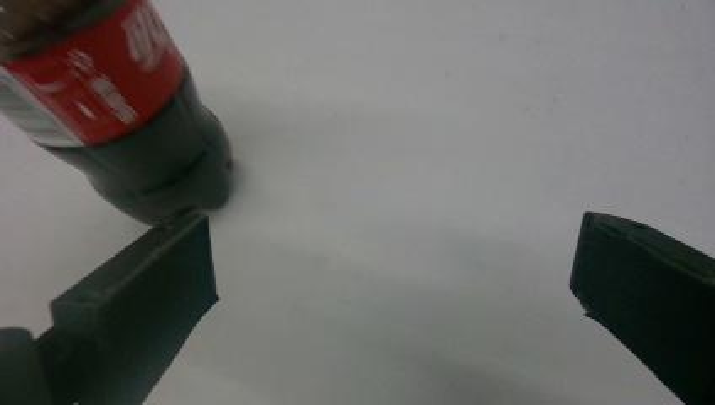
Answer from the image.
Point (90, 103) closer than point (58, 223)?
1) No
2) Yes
2
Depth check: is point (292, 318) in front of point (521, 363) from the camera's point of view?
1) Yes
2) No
2
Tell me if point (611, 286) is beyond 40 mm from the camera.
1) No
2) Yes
2
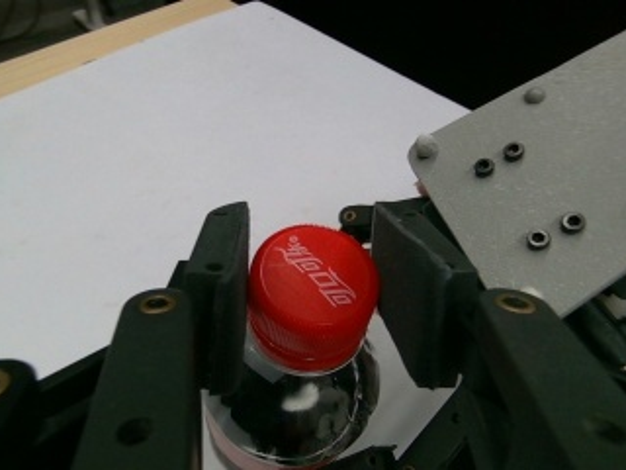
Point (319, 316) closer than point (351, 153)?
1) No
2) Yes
2
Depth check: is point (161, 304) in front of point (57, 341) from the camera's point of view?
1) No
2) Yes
2
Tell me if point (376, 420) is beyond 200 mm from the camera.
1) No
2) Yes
2
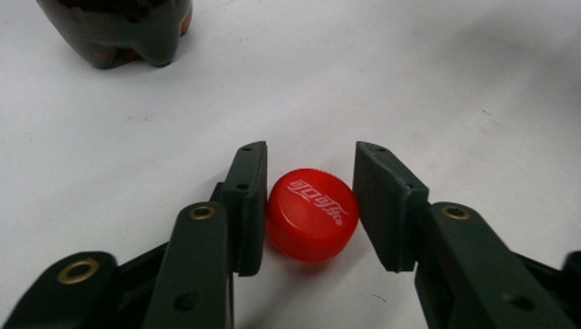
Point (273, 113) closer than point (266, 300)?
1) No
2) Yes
1
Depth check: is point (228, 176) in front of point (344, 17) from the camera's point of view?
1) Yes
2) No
1
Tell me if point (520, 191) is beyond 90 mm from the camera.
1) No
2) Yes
2
